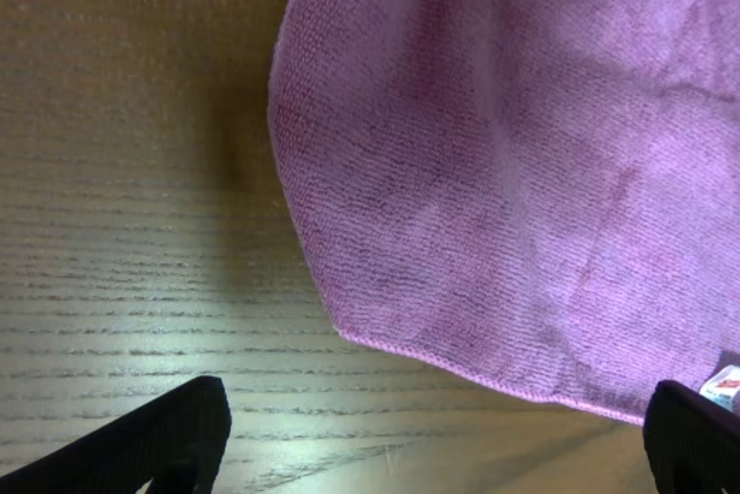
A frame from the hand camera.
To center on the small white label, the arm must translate right.
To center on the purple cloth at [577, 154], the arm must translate right.
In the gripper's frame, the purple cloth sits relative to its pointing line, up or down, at 2.4cm up.
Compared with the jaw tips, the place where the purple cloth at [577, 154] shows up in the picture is higher.
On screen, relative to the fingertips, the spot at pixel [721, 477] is lower.
